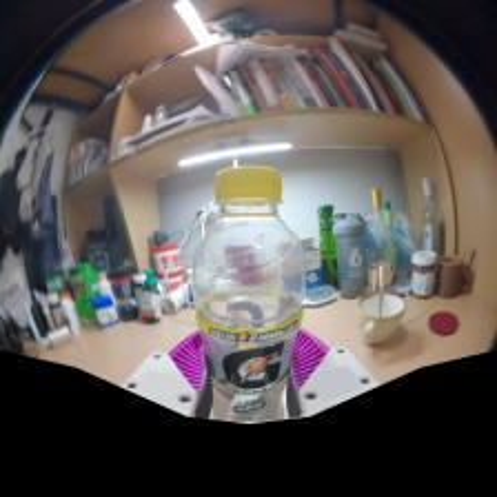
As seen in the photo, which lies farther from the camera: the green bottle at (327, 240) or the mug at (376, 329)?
green bottle
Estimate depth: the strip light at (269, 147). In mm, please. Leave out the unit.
464
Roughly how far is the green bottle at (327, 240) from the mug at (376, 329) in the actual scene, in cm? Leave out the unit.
34.5
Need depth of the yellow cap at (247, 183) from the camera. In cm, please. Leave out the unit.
8.4
